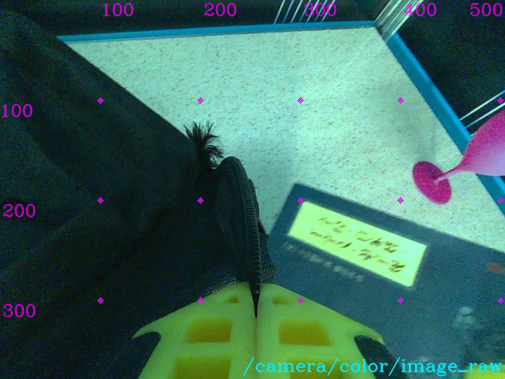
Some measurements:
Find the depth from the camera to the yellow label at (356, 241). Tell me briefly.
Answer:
I'd estimate 22.3 cm.
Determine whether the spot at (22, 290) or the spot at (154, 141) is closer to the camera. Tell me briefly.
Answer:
Looks like the spot at (22, 290).
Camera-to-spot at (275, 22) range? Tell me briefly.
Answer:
I'd say 52.5 cm.
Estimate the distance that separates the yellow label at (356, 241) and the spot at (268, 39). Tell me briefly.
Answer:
That's roughly 38.8 cm.
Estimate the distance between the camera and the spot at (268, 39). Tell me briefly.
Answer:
Its depth is about 49.0 cm.
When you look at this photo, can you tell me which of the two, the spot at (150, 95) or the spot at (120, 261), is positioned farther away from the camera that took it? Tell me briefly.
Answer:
I think the spot at (150, 95).
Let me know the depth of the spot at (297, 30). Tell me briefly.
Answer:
52.9 cm.
